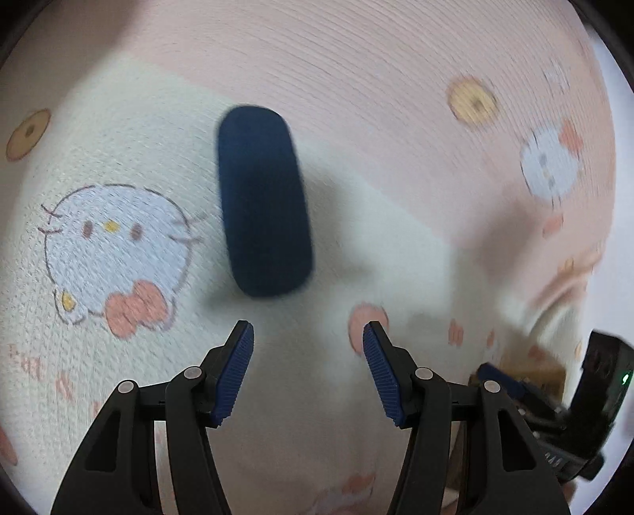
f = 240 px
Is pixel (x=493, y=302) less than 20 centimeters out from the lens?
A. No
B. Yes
A. No
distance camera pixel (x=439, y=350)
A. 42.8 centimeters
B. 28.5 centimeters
B. 28.5 centimeters
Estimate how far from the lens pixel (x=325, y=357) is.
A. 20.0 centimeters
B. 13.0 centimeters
A. 20.0 centimeters
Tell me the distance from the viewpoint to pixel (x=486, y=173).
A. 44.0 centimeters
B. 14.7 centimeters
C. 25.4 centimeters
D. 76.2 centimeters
C. 25.4 centimeters
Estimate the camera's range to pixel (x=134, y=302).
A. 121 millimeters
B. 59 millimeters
A. 121 millimeters
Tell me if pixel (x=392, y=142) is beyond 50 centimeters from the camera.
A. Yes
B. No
B. No
